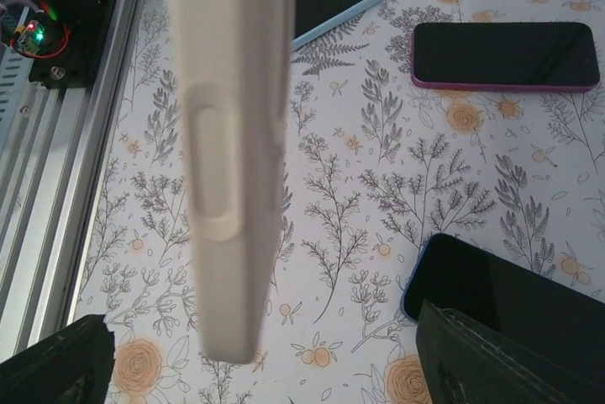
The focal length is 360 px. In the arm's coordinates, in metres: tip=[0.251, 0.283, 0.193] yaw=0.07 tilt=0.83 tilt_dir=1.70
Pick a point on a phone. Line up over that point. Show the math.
Phone: at (499, 56)
Going straight down, the gripper lands at: (271, 333)
Gap right in the image ≈ 0.191 m
Gap up in the image ≈ 0.238 m
Image right, in the arm's axes = (cos(yaw), sin(yaw)) = (cos(0.07), sin(0.07)) = (0.998, 0.070)
Image up, in the arm's axes = (-sin(yaw), cos(yaw)) = (-0.070, 0.998)
Move = gap right * image right + gap up * image up = 0.191 * (0.998, 0.070) + 0.238 * (-0.070, 0.998) = (0.174, 0.251) m
Target = tip + move = (0.251, 0.283) + (0.174, 0.251) = (0.425, 0.534) m
Distance to move = sqrt(0.174^2 + 0.251^2) = 0.305 m
Lined up already (within 0.02 m)? 0.305 >= 0.02, so no
